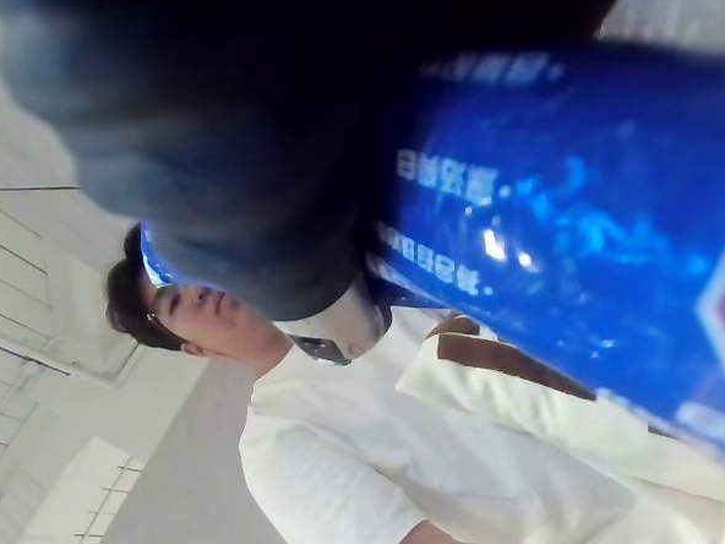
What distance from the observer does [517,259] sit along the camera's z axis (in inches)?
2.40

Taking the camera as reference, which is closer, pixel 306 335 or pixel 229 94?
pixel 229 94

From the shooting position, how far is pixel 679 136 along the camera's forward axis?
4.8 centimetres

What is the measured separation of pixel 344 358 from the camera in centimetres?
11.6

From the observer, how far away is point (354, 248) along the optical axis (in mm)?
85

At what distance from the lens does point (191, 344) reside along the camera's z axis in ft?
1.884

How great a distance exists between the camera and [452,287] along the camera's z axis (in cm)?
7.4

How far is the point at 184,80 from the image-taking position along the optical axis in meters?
0.046

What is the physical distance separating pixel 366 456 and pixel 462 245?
0.450m

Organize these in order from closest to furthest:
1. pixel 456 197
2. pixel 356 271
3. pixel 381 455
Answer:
1. pixel 456 197
2. pixel 356 271
3. pixel 381 455

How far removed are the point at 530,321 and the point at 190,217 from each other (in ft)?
0.203

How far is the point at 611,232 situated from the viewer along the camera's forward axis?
0.051m

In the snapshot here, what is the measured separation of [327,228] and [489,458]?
0.467 meters

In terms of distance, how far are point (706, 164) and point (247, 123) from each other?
0.059 meters

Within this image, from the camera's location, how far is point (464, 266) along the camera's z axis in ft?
0.227

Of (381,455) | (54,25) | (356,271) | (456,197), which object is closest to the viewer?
(54,25)

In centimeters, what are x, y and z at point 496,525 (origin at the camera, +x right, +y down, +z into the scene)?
(15.5, 29.2, 40.7)

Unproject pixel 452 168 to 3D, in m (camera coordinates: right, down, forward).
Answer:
(0.016, -0.018, 0.065)

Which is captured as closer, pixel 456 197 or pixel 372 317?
pixel 456 197

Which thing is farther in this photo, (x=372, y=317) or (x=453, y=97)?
(x=372, y=317)

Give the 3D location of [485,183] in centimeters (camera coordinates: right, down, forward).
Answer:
(2.0, -1.5, 6.2)
